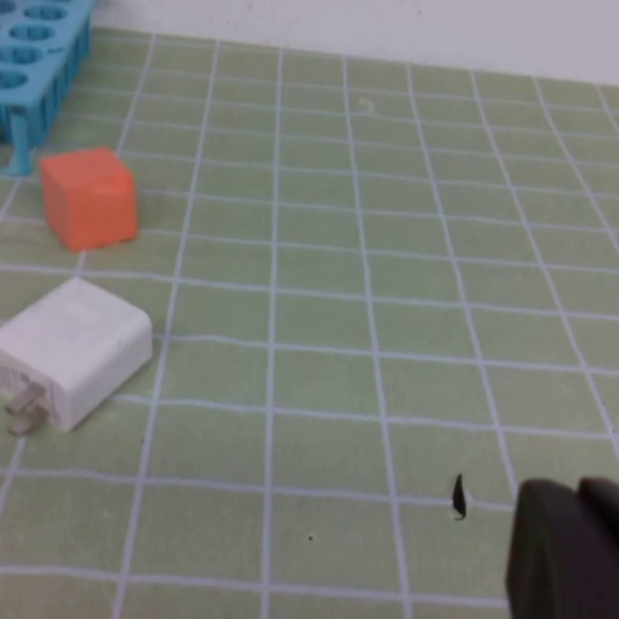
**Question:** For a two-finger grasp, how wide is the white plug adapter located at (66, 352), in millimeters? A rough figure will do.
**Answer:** Approximately 64 mm

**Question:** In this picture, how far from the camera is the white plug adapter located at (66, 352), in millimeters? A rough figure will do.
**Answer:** Approximately 306 mm

